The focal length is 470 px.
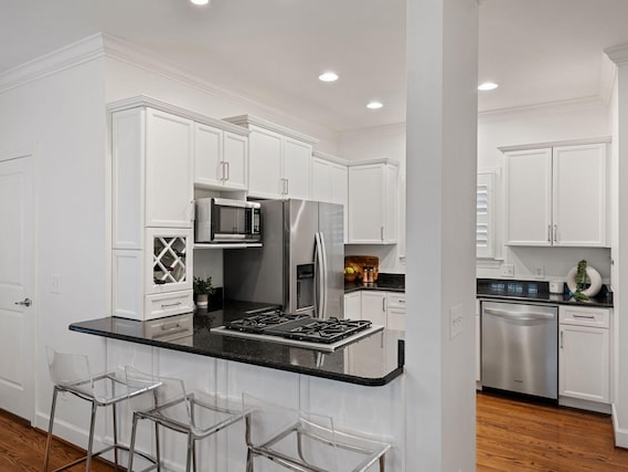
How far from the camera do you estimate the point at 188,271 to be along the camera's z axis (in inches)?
126

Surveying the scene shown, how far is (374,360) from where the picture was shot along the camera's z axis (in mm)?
2053

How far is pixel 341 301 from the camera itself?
4.38 meters

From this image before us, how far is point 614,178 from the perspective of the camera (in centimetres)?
372

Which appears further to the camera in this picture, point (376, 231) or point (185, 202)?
point (376, 231)

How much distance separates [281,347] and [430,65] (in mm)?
1454

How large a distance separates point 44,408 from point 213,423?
196 centimetres

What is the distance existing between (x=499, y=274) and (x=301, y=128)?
263 cm

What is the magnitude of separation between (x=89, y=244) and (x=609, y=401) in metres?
4.20

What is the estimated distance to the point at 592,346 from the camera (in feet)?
12.9

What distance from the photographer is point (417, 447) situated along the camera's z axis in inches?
76.7

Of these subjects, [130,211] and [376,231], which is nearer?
[130,211]

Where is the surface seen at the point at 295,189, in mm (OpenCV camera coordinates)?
(-177, -434, 4364)

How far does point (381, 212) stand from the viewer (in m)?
5.29

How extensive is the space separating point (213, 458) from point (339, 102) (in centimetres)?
342

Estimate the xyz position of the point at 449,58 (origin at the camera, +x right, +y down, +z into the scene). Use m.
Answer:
(0.59, -0.77, 2.04)

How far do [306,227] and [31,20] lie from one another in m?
2.33

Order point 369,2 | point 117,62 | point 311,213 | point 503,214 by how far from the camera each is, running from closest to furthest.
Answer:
1. point 369,2
2. point 117,62
3. point 311,213
4. point 503,214

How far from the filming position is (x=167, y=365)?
2632 mm

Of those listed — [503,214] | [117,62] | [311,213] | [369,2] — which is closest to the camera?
[369,2]

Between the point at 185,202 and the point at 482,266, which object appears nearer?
the point at 185,202

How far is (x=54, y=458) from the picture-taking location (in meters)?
3.01

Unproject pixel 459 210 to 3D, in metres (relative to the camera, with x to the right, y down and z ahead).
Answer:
(0.68, -0.12, 2.21)
